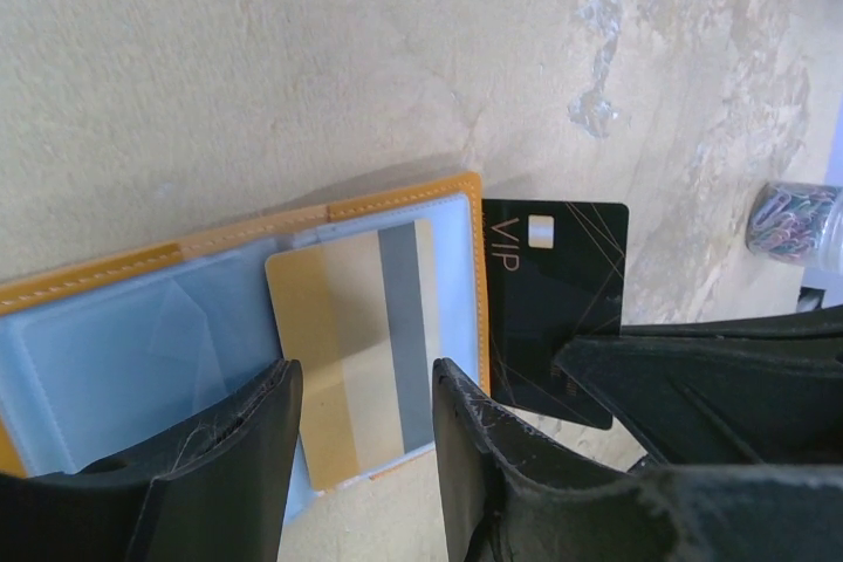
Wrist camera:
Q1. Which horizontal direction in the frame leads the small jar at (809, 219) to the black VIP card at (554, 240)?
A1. Left

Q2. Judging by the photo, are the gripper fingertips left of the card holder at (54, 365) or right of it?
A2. Right

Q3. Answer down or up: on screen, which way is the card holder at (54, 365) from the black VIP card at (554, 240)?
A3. Down

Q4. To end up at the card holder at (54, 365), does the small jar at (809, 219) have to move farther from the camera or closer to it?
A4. Closer

